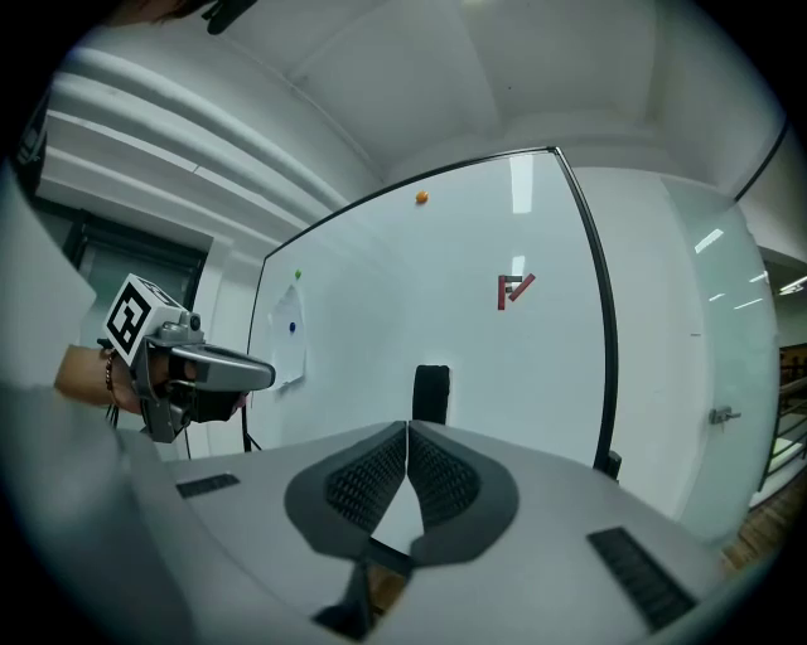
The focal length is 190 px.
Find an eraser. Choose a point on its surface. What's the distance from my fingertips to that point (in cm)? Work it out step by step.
Where the fingertips would meet: pixel (394, 415), depth: about 10.7 cm
Eraser: pixel (430, 394), depth: about 30.4 cm
Forward = object depth - fingertip depth = 30.4 - 10.7 = 19.7 cm
Right of the fingertips: about 4.7 cm
Down from the fingertips: about 6.1 cm
Total distance = sqrt(forward^2 + right^2 + down^2) = sqrt(19.7^2 + 4.7^2 + 6.1^2) = 21.2 cm
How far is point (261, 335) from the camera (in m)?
0.69
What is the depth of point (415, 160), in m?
1.68
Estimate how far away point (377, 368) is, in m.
0.37
